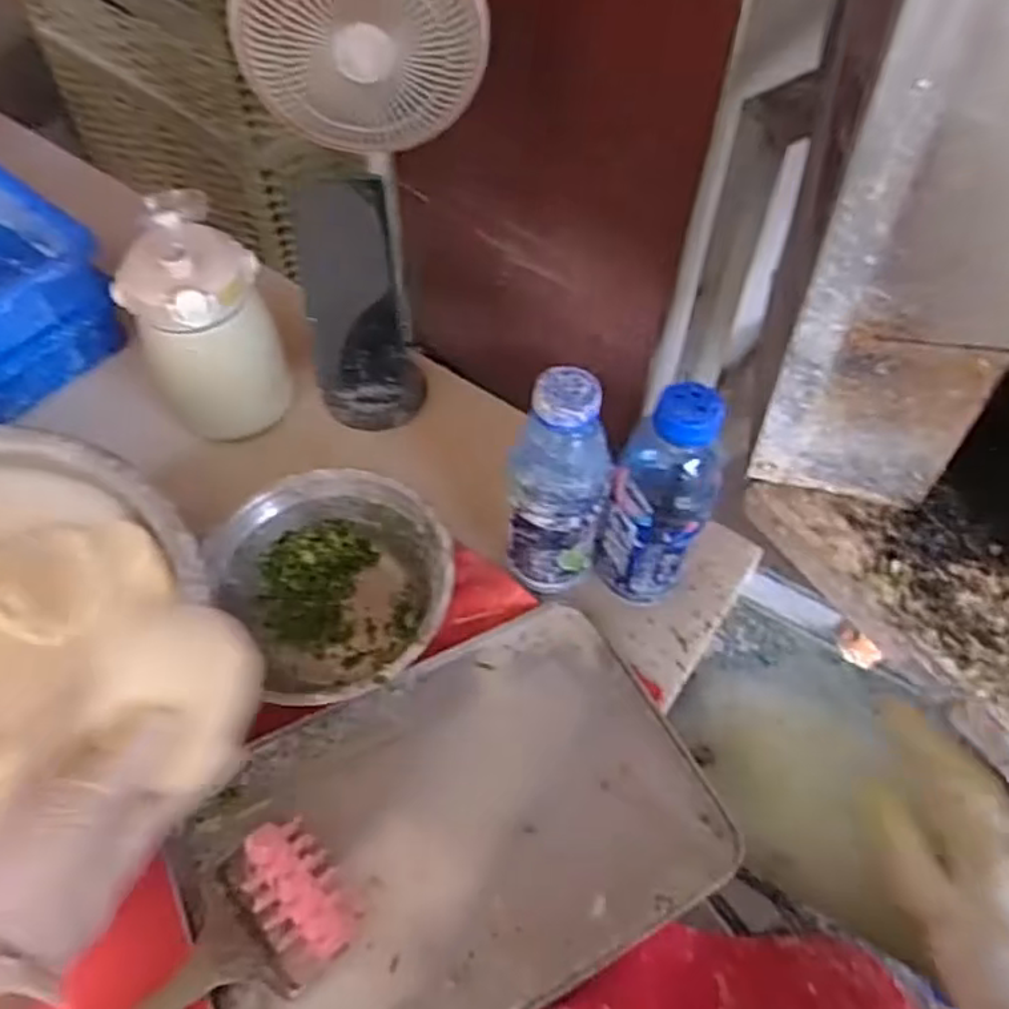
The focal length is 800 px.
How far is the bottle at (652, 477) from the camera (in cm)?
58.4
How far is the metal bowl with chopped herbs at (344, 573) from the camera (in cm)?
61.6
